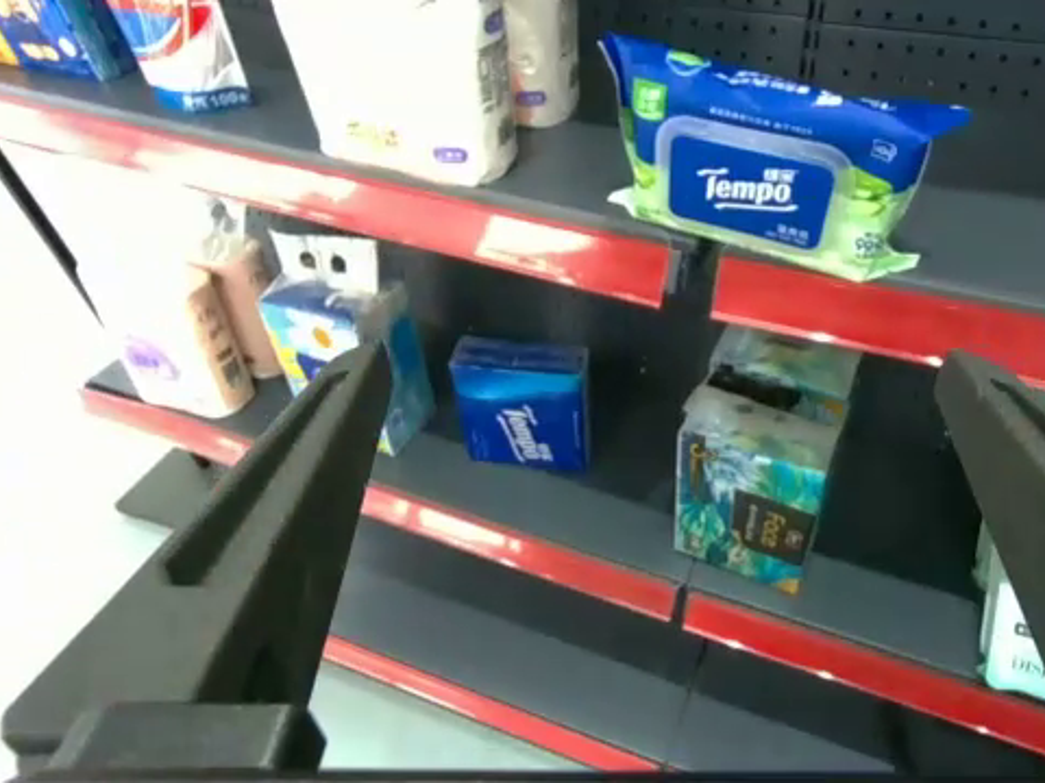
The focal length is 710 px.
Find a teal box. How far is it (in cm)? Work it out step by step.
Location: (754, 449)
Edges: (679, 470), (819, 509)
Size in pixels = √((819 − 679)² + (509 − 470)²) = 145 px
Actual size ≈ 13.1 cm
Depth = focal length × actual size / size in pixels = 710 × 13.1 / 145 = 64.1 cm
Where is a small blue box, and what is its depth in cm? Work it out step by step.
Location: (521, 381)
Edges: (459, 398), (586, 410)
Size in pixels = √((586 − 459)² + (410 − 398)²) = 128 px
Actual size ≈ 14.7 cm
Depth = focal length × actual size / size in pixels = 710 × 14.7 / 128 = 81.5 cm
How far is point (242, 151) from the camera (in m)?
0.575
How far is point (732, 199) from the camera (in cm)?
42.0
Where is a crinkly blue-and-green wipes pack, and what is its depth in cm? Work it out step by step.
Location: (778, 164)
Edges: (749, 246), (784, 80)
Size in pixels = √((784 − 749)² + (246 − 80)²) = 170 px
Actual size ≈ 9.6 cm
Depth = focal length × actual size / size in pixels = 710 × 9.6 / 170 = 40.1 cm
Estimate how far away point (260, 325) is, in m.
0.978
